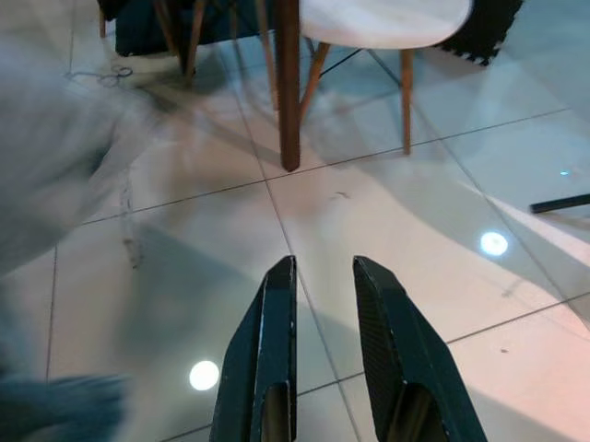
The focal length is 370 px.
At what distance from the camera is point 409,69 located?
100.6 cm

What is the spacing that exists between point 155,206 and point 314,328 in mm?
546

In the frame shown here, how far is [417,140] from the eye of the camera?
1182 mm

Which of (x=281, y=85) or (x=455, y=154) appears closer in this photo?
(x=281, y=85)

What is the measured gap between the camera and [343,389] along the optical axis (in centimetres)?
76.5

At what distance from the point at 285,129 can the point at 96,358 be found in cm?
69.1

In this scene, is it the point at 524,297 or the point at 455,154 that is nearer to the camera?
the point at 524,297

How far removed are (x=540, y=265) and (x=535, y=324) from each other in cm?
16.1

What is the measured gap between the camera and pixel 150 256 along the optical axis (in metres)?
0.936

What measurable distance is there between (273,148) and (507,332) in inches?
31.00

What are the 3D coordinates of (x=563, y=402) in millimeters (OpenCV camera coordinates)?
(539, 377, 758)

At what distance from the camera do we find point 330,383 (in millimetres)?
770

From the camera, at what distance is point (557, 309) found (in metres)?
0.863

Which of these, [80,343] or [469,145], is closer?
[80,343]

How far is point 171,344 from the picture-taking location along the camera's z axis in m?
0.819

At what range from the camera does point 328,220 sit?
3.275 feet

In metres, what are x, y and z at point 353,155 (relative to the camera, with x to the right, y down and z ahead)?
(0.174, -0.186, 1.140)

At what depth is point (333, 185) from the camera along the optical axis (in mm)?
1072

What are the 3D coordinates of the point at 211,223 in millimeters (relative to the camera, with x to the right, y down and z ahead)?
(-224, 18, 994)

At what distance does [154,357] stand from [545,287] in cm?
91.5

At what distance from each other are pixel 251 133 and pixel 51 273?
0.676 m
